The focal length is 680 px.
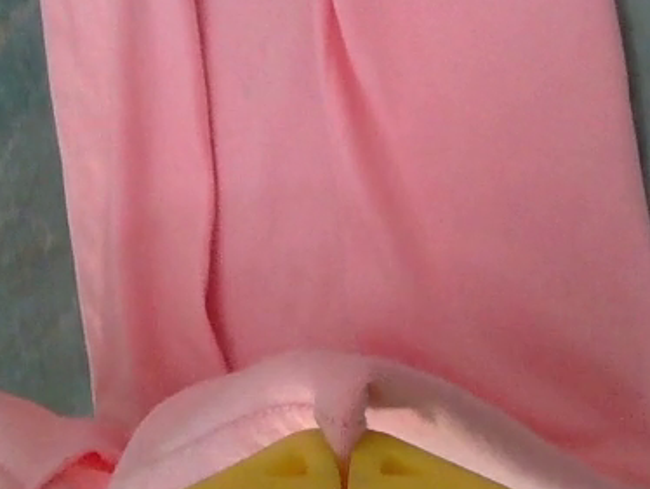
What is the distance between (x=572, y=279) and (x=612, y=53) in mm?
54

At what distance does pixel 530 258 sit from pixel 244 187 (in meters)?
0.103

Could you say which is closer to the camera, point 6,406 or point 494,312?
point 494,312

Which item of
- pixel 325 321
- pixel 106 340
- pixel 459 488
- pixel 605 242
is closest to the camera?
pixel 459 488

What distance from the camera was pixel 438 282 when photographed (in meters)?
0.187

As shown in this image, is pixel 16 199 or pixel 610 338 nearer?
pixel 610 338

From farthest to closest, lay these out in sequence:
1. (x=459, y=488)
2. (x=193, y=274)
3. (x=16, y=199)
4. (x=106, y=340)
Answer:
1. (x=16, y=199)
2. (x=106, y=340)
3. (x=193, y=274)
4. (x=459, y=488)

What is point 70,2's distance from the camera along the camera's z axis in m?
0.276

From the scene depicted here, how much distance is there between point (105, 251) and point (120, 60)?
0.078 meters

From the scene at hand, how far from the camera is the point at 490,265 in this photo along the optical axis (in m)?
0.177

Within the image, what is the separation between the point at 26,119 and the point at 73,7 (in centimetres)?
6.8

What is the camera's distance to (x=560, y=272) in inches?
6.52

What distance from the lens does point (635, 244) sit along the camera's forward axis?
154mm

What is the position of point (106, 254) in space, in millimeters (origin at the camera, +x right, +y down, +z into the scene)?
(-88, 4, 279)

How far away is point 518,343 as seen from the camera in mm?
174

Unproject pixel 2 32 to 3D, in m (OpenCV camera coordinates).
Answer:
(-0.154, -0.101, 0.322)

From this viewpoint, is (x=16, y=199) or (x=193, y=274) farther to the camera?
(x=16, y=199)

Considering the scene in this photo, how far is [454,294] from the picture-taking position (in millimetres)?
184

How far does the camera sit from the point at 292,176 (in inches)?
8.60

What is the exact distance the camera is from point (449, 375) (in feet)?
0.615

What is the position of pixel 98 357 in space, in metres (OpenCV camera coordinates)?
(-0.097, 0.048, 0.296)

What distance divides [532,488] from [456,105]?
9.5 centimetres

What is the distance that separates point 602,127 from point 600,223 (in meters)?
0.022
